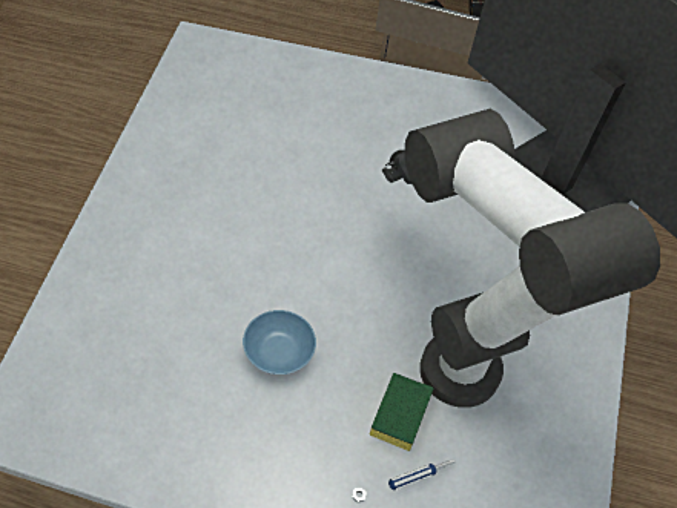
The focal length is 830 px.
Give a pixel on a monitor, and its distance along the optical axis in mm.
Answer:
(631, 86), 1438 mm

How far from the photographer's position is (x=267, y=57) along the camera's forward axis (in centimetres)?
182.9

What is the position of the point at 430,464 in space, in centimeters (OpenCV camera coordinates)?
(14.2, 33.1, 130.8)

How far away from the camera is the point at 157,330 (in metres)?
1.420

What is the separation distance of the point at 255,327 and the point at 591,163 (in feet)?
2.256

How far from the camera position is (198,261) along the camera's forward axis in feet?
4.954

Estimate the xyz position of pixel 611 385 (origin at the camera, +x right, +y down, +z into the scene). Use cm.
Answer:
(44.9, 22.2, 143.4)

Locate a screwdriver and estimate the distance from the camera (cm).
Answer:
[416,475], 129.2 cm

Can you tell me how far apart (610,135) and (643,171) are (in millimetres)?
84

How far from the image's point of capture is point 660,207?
1.511 metres

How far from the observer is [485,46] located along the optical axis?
1668mm

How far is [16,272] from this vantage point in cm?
230.3

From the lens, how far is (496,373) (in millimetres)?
1389

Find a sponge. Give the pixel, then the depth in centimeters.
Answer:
(401, 412), 133.4 centimeters

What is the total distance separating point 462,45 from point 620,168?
1.037 meters

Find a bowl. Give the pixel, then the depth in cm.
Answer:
(280, 343), 142.2 cm

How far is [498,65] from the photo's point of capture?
5.462 ft

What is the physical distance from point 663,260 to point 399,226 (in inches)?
47.98
